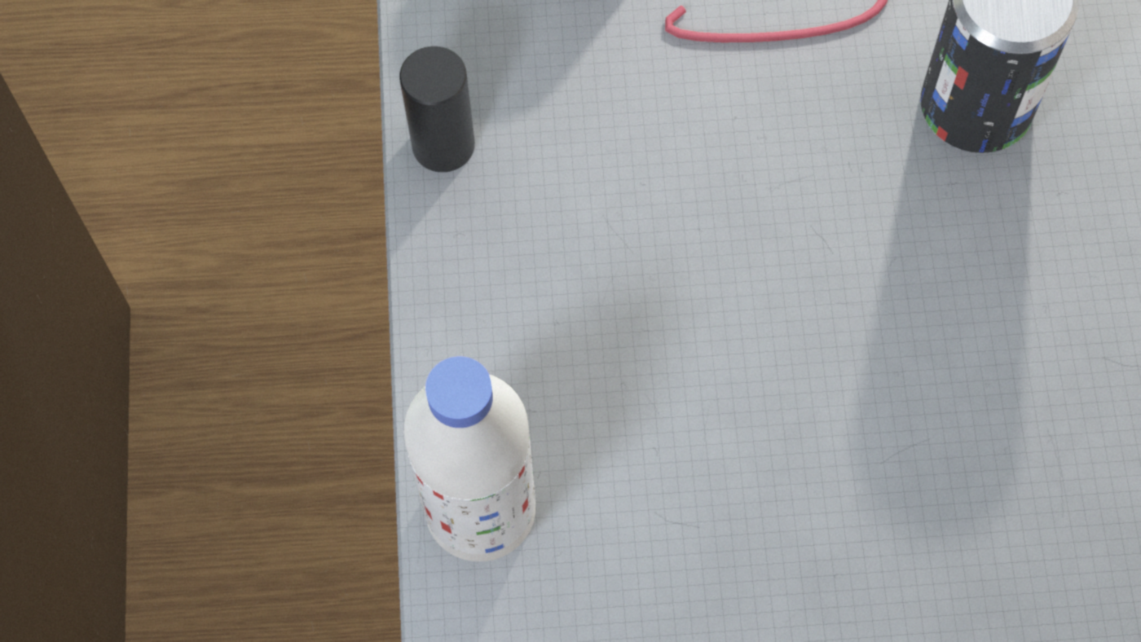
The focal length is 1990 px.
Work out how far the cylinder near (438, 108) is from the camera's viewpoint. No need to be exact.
approx. 1075 mm
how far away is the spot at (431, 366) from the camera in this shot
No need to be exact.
approx. 1100 mm
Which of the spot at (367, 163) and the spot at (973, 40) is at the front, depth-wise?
the spot at (973, 40)
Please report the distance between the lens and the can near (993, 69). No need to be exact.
approx. 1056 mm
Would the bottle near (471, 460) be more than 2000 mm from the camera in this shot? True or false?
false
